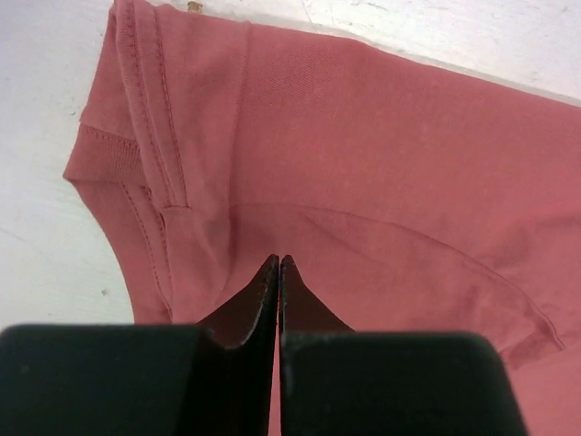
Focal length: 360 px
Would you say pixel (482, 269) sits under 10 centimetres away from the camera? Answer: no
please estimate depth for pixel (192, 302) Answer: 16.4 centimetres
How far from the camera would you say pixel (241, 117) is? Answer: 13.7 centimetres
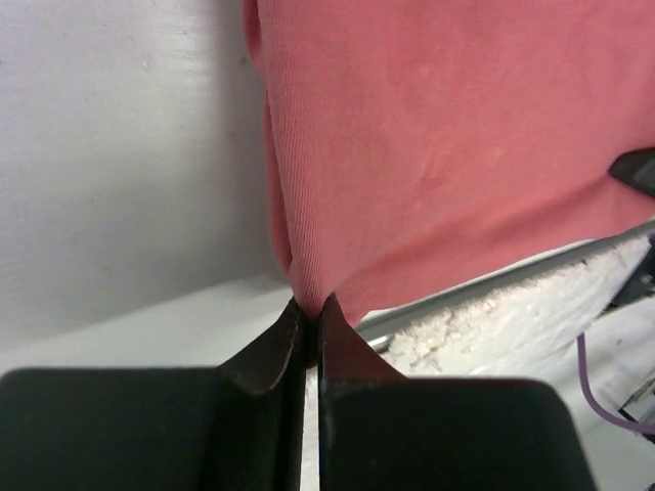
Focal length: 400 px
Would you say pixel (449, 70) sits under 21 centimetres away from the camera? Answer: yes
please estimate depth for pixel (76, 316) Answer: 13.5 centimetres
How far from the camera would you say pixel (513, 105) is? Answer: 16.5 centimetres
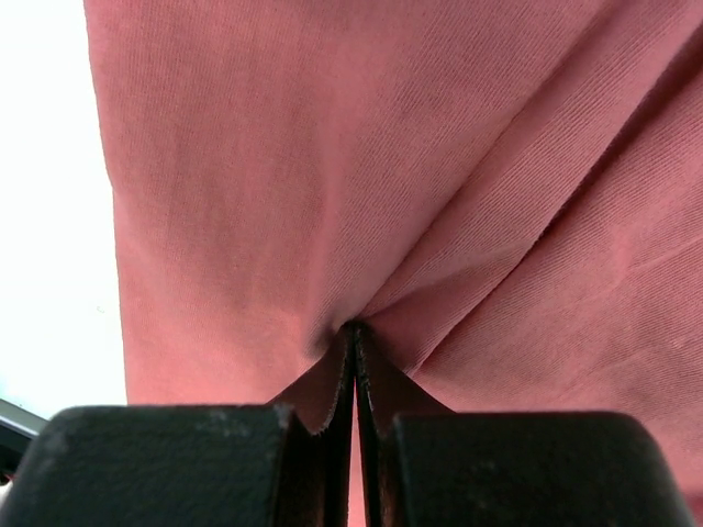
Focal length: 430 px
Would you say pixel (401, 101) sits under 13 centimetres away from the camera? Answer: yes
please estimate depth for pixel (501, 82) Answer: 8.8 centimetres
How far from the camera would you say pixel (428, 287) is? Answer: 12.2 centimetres
